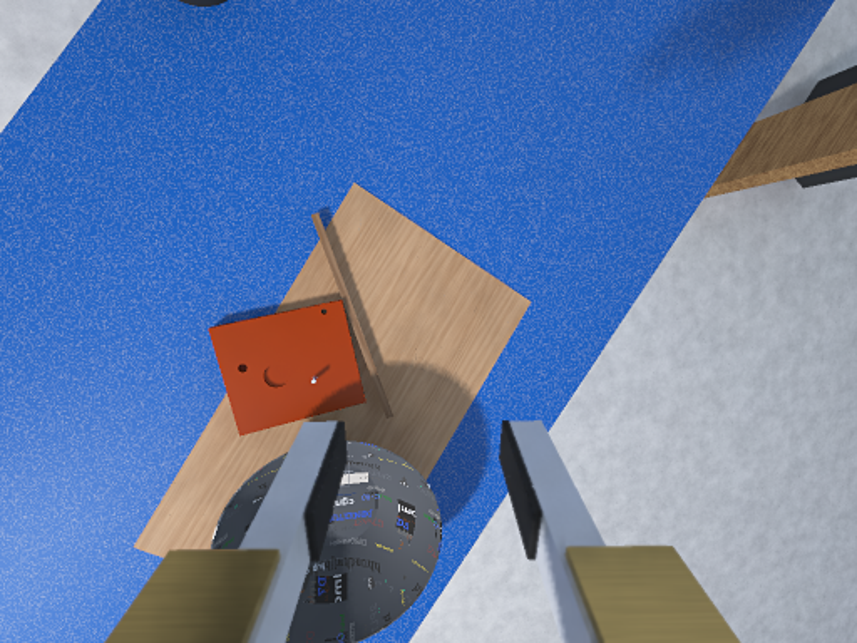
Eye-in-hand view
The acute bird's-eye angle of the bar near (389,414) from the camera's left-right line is 71°.
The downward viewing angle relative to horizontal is 76°.
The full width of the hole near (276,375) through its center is 2.5 cm.
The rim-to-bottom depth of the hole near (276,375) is 0.3 cm.
